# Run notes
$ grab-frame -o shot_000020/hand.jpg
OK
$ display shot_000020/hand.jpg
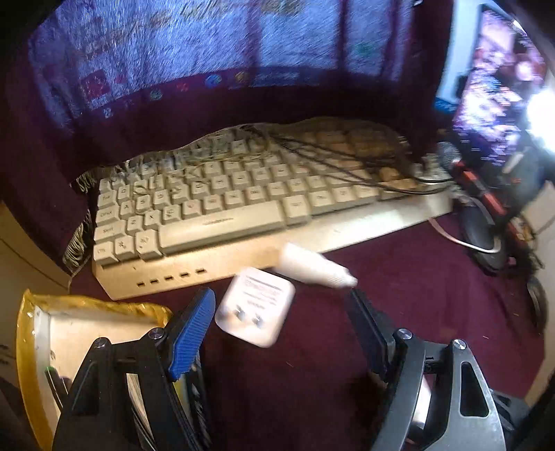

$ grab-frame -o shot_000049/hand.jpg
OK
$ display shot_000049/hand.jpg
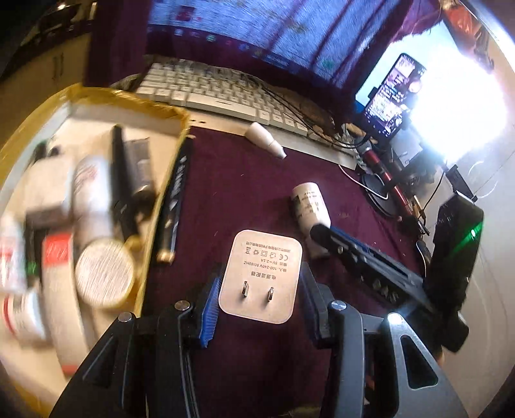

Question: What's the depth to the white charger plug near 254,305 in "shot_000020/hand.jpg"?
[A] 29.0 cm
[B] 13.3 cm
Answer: [B] 13.3 cm

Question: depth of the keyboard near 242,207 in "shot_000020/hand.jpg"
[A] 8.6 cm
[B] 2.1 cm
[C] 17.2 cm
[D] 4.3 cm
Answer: [C] 17.2 cm

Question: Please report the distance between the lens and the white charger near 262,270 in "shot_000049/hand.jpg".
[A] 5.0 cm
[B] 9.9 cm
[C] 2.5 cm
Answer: [B] 9.9 cm

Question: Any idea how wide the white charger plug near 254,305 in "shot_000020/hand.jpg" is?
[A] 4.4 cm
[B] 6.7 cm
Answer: [A] 4.4 cm

